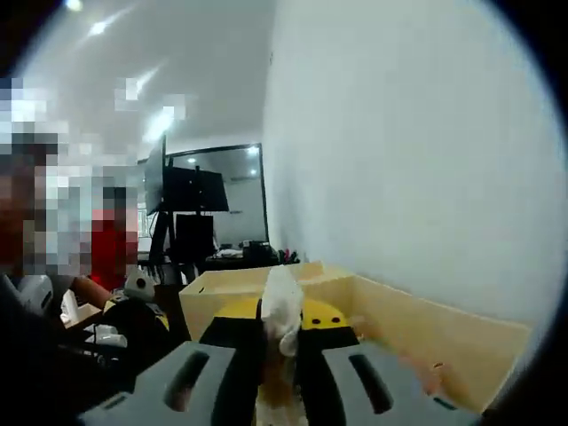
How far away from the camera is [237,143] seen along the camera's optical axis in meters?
2.678

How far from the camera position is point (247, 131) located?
243.7cm

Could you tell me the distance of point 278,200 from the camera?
149.7 centimetres

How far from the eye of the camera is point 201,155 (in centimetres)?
267.2

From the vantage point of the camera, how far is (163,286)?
0.656 meters

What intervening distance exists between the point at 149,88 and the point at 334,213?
2.023 meters

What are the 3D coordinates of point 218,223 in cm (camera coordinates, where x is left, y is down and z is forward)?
(95.8, 15.9, 265.9)

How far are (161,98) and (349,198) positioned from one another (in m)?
2.103

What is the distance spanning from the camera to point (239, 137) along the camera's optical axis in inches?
99.46

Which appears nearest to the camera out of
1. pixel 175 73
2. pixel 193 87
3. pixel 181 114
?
pixel 175 73

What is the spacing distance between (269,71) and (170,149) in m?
1.966

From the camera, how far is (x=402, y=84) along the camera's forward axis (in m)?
0.168

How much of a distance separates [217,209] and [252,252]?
0.427m

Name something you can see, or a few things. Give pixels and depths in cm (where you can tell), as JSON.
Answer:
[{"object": "cosmetic bottle", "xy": [282, 321], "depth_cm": 8.3}, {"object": "open drawer", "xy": [417, 333]}]

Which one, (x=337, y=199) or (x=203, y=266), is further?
(x=203, y=266)

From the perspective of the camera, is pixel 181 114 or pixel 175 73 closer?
pixel 175 73

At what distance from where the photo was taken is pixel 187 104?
63.49 inches

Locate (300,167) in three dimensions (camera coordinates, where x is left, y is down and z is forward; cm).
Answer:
(-6.8, -18.2, 74.0)
